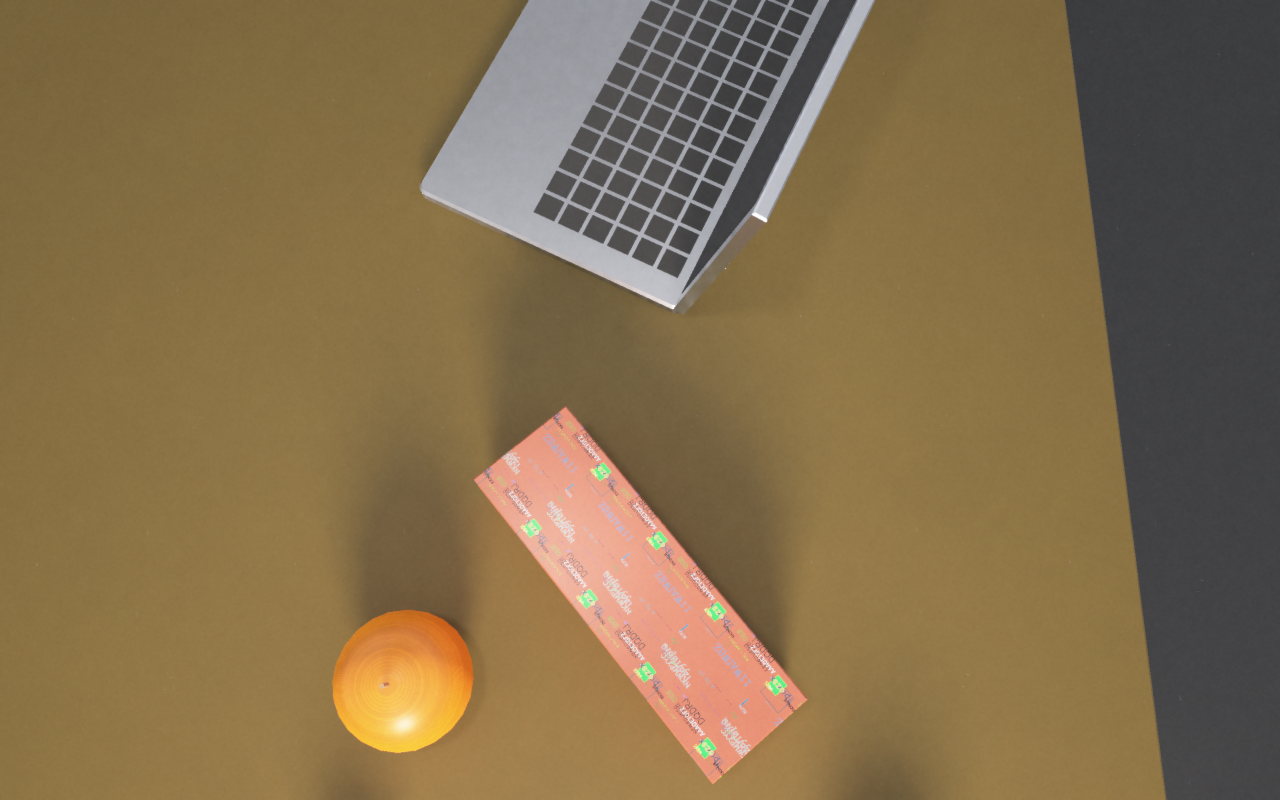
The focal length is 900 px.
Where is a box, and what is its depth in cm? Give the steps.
Pixel: (641, 594)
Edge pixels: (522, 440), (759, 740)
Size in pixels = sqrt((759 - 522)**2 + (740 - 440)**2) = 382 px
True size ~ 21.3 cm
Depth = focal length * true size / size in pixels = 900 * 21.3 / 382 = 50.2 cm
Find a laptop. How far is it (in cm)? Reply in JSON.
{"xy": [643, 132], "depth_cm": 63.7}
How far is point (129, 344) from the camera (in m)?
0.61
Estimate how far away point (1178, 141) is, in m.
1.63
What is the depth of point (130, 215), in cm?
63.7
